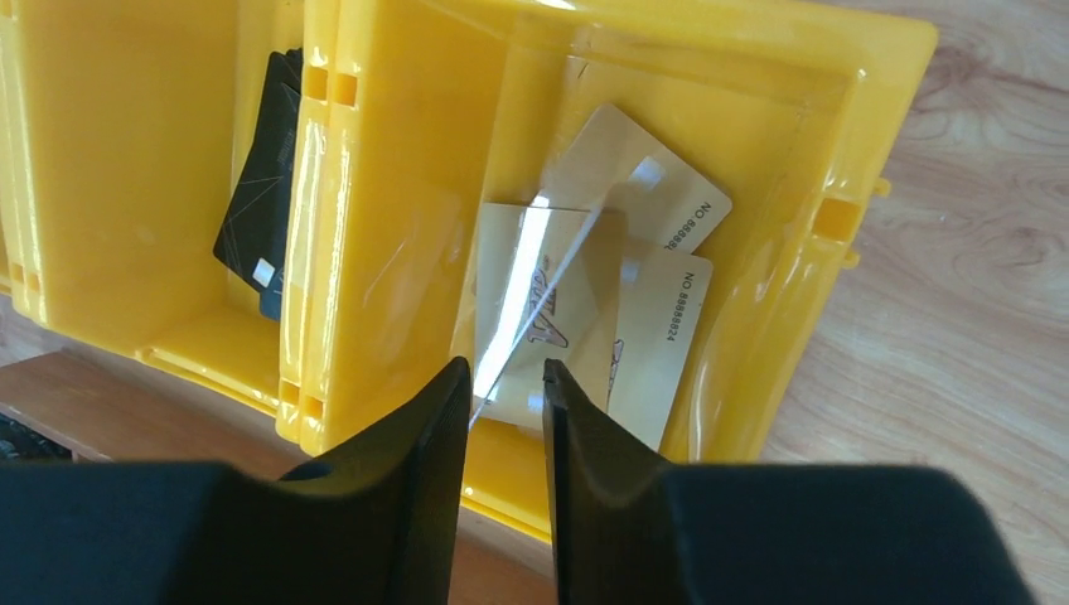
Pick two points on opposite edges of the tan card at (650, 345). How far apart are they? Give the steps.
True span ≈ 2.4 cm
Endpoints: (617, 335), (686, 356)
Apparent span = √((686 - 617)² + (356 - 335)²) = 72 px
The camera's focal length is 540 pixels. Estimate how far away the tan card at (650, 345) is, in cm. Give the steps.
Distance = focal length · true span / apparent span = 540 · 2.4 / 72 = 18.0 cm
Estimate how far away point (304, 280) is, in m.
0.148
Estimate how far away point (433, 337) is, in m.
0.197
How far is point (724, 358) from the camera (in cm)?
13.1
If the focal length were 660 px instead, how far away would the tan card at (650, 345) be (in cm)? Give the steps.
Distance = focal length · true span / apparent span = 660 · 2.4 / 72 = 22.0 cm
